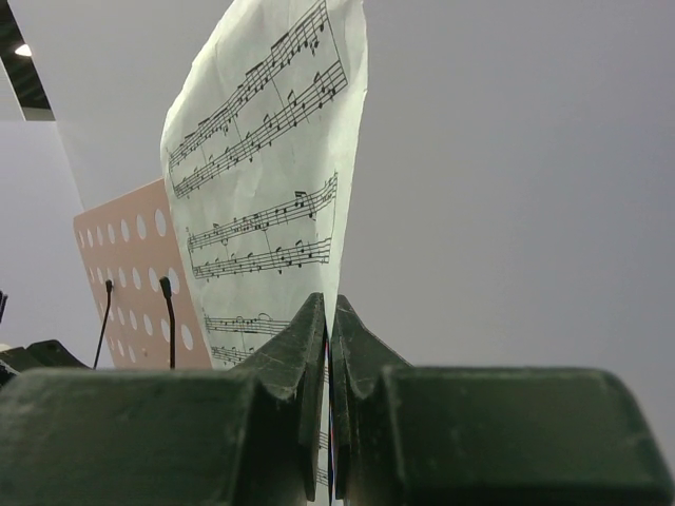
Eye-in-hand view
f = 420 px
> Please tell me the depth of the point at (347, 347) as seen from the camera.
3.7in.
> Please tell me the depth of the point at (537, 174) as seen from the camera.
13.5in.
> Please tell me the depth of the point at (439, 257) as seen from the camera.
16.0in.
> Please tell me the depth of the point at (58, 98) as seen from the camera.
33.5in.
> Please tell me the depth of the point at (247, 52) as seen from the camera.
6.7in.
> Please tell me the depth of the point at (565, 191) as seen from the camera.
13.1in.
